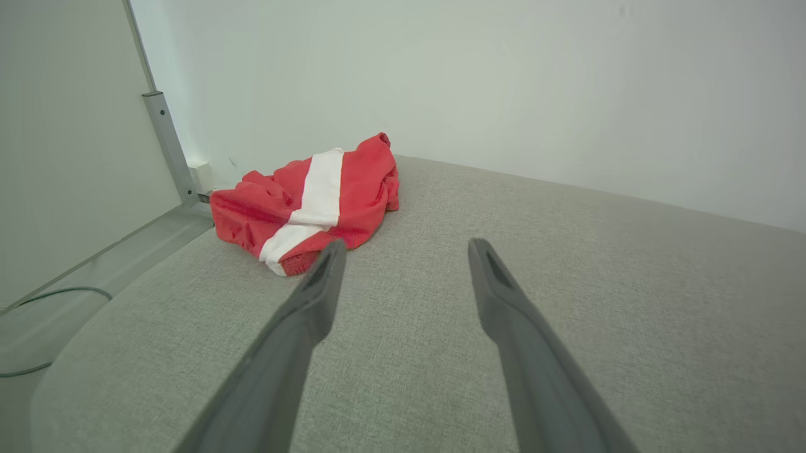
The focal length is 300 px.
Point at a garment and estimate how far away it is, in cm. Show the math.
Pixel: (314, 195)
Endpoints: (220, 239), (399, 185)
Apparent span = sqrt((399 - 220)**2 + (239 - 185)**2) = 187 px
Real span ~ 18.7 cm
Depth = focal length * real span / apparent span = 300 * 18.7 / 187 = 30.0 cm
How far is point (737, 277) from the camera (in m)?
0.27
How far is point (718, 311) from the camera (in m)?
0.24
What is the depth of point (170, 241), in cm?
89.2
